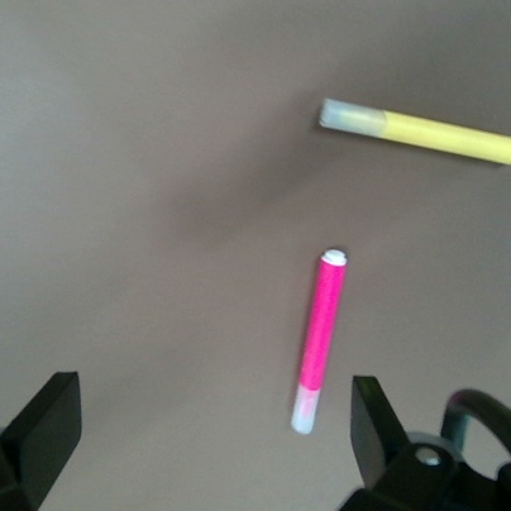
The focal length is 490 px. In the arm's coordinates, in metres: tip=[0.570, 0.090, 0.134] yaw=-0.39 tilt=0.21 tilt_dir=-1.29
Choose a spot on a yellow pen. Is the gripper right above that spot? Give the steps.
Yellow pen: at (343, 116)
Where the gripper would land: (201, 246)
Gap right in the picture ≈ 0.082 m
Gap up in the picture ≈ 0.076 m
Picture right, in the arm's axes = (cos(yaw), sin(yaw)) = (cos(-0.39), sin(-0.39)) = (0.925, -0.380)
Picture up, in the arm's axes = (-sin(yaw), cos(yaw)) = (0.380, 0.925)
Move = gap right · picture right + gap up · picture up = 0.082 · (0.925, -0.380) + 0.076 · (0.380, 0.925) = (0.105, 0.039) m
Goal = tip + move = (0.570, 0.090) + (0.105, 0.039) = (0.675, 0.129) m
Length of the move = √(0.105² + 0.039²) = 0.112 m
Lined up (within 0.02 m)? 0.112 ≥ 0.02, so no
